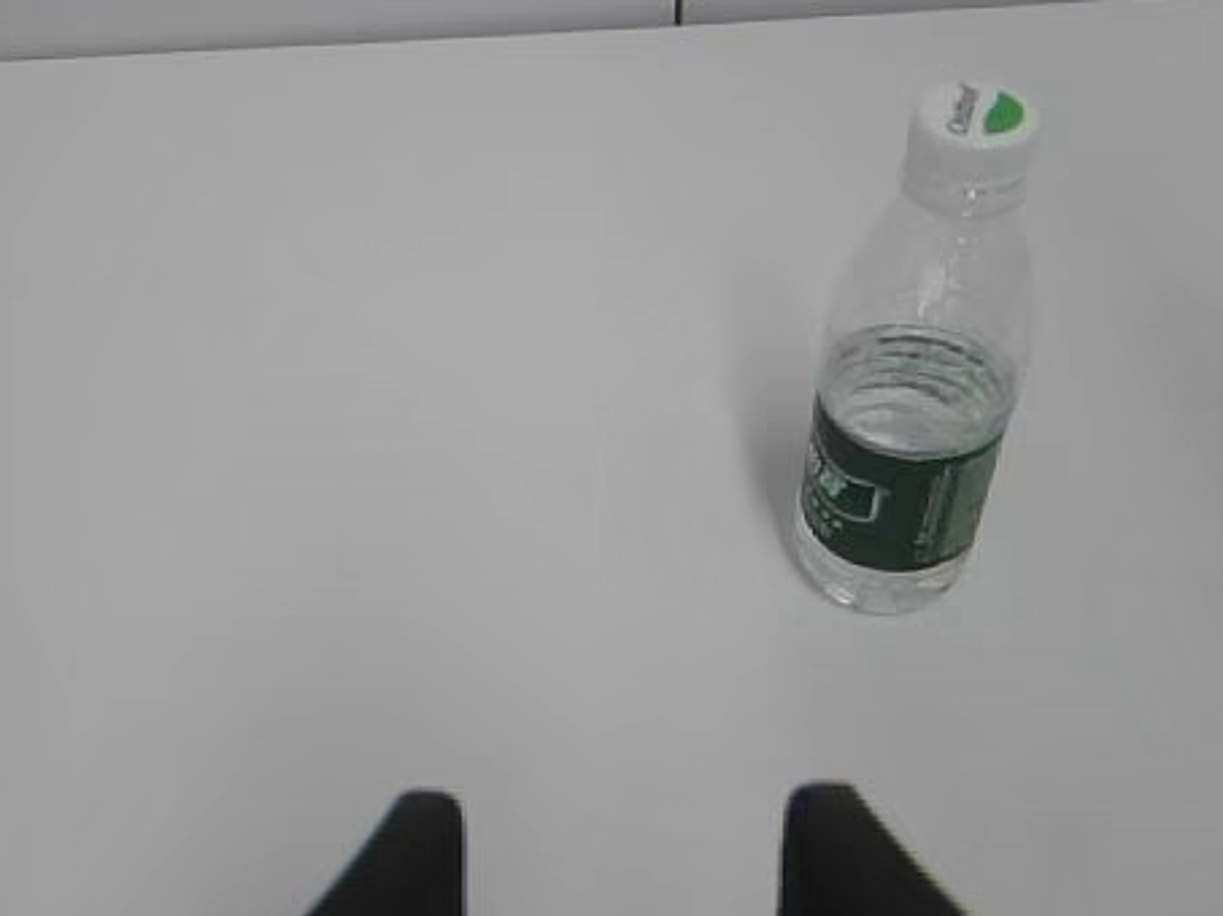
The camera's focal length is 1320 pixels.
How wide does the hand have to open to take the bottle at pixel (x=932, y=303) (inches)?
2.2in.

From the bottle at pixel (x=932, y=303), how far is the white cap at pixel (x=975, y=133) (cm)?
5.1cm.

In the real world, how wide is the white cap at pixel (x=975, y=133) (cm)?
3.1cm.

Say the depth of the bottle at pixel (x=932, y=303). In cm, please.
36.6cm.

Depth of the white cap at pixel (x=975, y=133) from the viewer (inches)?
13.1in.

